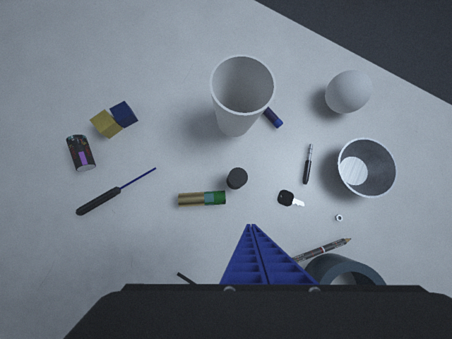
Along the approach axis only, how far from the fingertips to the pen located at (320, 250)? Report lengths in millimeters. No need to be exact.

135 millimetres

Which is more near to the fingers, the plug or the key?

the key

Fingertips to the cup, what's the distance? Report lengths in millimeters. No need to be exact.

222 millimetres

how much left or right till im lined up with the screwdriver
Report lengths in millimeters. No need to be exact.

201 millimetres to the left

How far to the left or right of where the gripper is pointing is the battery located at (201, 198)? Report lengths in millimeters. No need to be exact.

60 millimetres to the left

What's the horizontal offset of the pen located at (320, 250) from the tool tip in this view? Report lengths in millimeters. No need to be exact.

119 millimetres to the right

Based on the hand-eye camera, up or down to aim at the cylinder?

up

